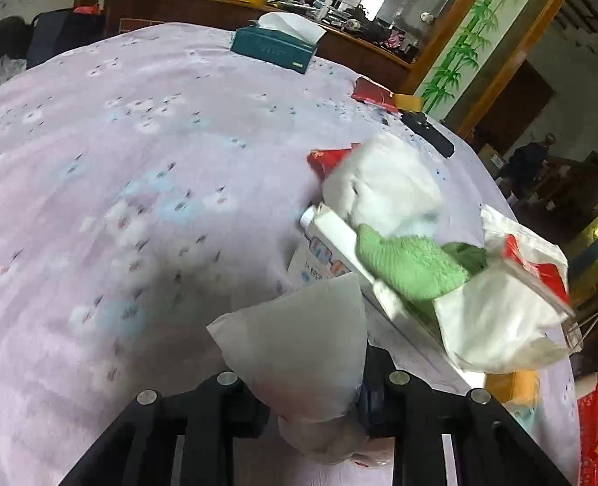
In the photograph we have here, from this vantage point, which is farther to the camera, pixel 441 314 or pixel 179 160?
pixel 179 160

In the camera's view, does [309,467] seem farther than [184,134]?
No

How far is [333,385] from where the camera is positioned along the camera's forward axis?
0.071 m

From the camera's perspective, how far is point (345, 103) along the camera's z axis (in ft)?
1.262

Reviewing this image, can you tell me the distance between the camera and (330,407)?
0.071 metres

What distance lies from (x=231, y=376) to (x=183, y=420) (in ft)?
0.074

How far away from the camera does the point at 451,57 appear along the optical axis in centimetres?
69.8

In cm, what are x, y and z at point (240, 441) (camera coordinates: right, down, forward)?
(-2.6, 8.3, 9.1)

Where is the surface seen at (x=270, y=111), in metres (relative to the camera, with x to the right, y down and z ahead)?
(-0.033, -0.146, 0.276)

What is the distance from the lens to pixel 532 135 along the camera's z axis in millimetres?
3107

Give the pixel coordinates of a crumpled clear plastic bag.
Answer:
[303, 352]

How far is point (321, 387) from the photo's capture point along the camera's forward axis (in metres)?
0.070

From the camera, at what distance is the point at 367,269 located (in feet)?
0.351

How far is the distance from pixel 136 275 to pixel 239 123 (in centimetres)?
17.6

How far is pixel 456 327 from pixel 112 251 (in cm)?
16.4

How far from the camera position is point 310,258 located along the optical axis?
0.431 feet

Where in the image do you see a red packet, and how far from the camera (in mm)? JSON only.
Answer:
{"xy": [372, 93], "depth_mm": 451}

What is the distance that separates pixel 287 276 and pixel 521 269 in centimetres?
12.0

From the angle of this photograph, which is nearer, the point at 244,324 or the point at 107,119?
the point at 244,324
